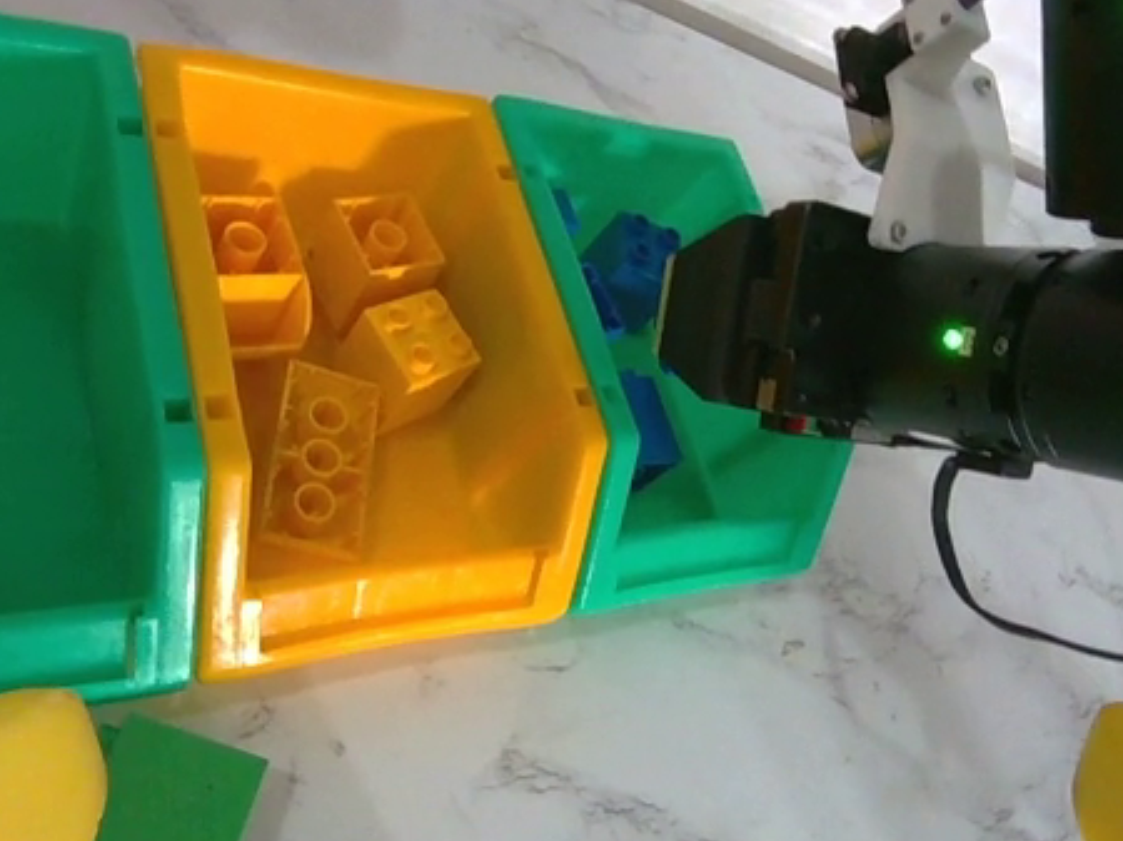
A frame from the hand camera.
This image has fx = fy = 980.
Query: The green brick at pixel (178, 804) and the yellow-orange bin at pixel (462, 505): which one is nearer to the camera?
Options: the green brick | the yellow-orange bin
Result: the green brick
